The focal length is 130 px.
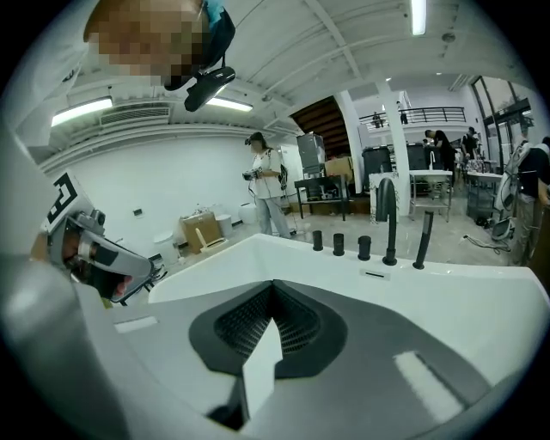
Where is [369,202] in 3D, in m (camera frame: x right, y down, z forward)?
(1.917, -0.341, 2.227)

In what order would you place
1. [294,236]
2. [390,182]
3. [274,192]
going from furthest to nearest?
[294,236] > [274,192] > [390,182]

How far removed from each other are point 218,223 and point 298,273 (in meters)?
2.421

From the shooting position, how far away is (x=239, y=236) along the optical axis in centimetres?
267.2

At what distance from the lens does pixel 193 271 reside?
611 mm

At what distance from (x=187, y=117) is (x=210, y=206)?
7.157ft

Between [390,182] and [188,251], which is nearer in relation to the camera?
[390,182]

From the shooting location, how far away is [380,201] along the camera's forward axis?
0.225 m

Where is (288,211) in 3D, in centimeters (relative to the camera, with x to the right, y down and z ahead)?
(40.0, -20.9, 351.5)

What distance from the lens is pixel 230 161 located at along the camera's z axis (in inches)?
130.29

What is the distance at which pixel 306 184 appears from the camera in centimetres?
255.8

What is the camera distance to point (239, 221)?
11.826 ft

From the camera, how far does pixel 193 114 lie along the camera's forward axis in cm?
214.8

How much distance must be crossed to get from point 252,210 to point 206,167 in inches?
62.40

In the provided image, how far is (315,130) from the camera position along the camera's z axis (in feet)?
10.855

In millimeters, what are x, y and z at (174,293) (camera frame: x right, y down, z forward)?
(-509, 382, 519)

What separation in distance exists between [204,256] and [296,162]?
5.019 m

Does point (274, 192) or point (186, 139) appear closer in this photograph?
point (274, 192)

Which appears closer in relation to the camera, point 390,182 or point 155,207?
point 390,182

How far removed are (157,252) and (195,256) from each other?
1.102m

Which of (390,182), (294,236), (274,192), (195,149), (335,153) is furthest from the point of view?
(335,153)

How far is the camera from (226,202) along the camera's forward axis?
3.313 m

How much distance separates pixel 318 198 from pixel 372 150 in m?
1.561
